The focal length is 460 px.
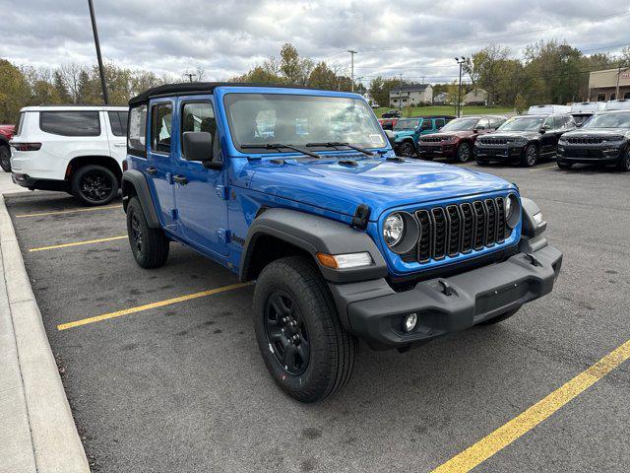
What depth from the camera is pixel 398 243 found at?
8.17 feet

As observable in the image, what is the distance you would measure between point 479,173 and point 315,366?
5.86 ft

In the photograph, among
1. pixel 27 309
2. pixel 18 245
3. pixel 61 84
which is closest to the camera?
pixel 27 309

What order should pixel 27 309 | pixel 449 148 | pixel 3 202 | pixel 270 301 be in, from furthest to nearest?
pixel 449 148
pixel 3 202
pixel 27 309
pixel 270 301

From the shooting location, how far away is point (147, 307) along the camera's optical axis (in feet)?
14.1

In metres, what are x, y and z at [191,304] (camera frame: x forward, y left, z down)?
(4.36, 1.17, 0.65)

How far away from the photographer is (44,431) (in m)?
2.44

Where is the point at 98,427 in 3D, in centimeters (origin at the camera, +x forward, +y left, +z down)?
(261, 122, 108)

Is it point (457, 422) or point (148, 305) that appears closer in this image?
point (457, 422)

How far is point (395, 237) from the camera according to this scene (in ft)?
8.14

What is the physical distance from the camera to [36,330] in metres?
3.58

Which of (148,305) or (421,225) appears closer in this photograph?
(421,225)

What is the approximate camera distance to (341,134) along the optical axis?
3.92 meters

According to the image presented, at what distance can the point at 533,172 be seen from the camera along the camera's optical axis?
1357 cm

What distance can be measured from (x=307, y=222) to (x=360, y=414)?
1172mm

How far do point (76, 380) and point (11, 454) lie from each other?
0.83 meters

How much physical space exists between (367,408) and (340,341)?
1.95 ft

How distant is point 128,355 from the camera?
343cm

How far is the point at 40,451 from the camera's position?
229 cm

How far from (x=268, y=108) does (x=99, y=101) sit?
2102 inches

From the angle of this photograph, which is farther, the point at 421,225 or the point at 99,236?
the point at 99,236

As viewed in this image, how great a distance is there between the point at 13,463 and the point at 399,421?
1.98 meters

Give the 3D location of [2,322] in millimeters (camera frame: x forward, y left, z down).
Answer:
(3752, 2549, 702)
